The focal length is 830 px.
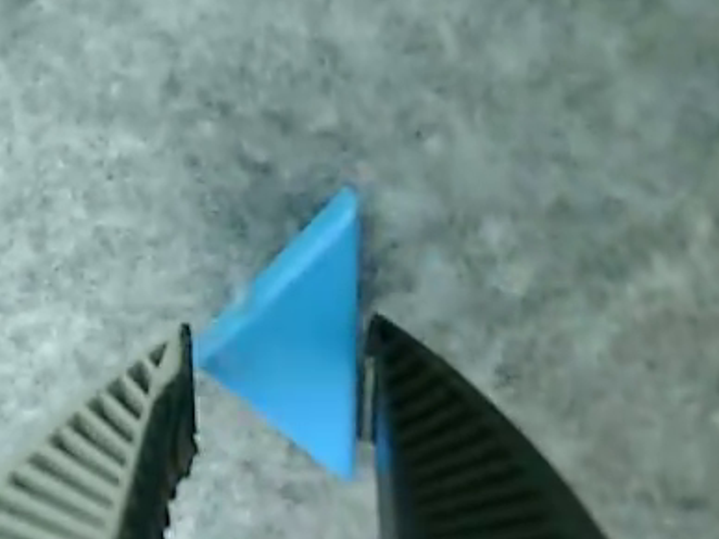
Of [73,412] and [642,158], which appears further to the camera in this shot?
[642,158]

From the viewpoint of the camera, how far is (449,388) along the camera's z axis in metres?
0.11

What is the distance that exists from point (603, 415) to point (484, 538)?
66 millimetres

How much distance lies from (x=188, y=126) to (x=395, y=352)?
45mm

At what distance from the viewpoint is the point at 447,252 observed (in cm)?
13.5

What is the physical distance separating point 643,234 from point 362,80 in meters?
0.05

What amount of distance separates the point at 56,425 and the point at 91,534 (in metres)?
0.02

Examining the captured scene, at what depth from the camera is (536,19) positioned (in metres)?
0.12

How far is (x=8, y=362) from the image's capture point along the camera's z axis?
0.13 m

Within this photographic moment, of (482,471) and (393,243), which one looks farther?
(393,243)

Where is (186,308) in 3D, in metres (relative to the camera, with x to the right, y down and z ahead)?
(-0.028, 0.006, 0.133)

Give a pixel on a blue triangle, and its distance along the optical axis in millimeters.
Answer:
[301,330], 124 millimeters

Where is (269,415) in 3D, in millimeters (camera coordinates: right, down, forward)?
(-14, 23, 130)

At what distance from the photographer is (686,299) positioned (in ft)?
0.47

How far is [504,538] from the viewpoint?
88 millimetres

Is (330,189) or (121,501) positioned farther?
(330,189)

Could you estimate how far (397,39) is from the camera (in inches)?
4.80

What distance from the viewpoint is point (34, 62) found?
117mm
